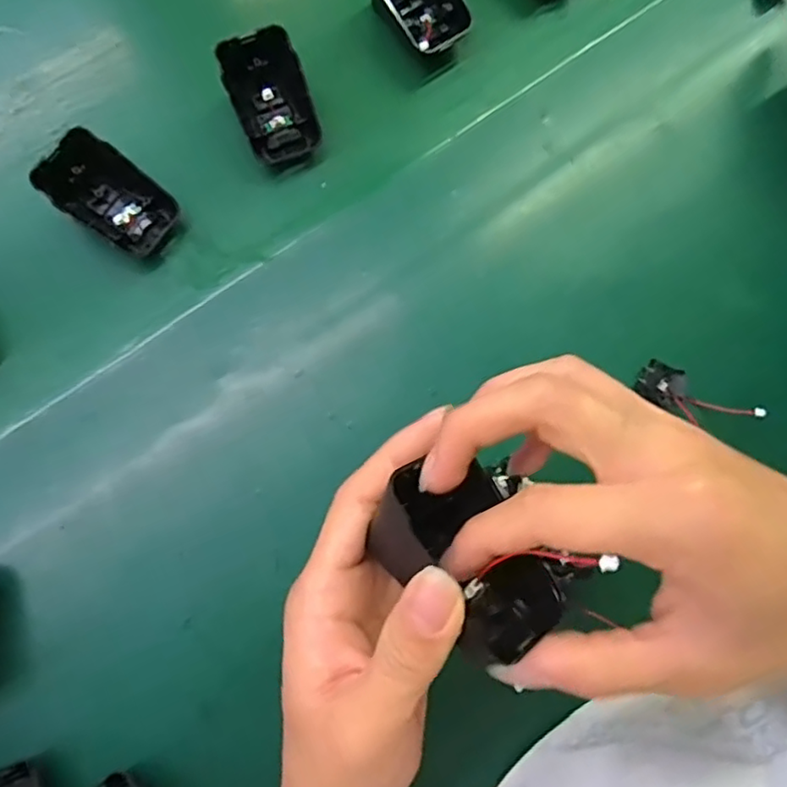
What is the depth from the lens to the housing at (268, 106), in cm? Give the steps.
Edges: (247, 34), (291, 166)
Actual span across the view ≈ 8.2 cm
Span in the image = √((291 - 247)² + (166 - 34)²) = 139 px
Focal length ≈ 630 px
Distance = focal length × actual span / span in the image = 630 × 8.2 / 139 = 37.2 cm
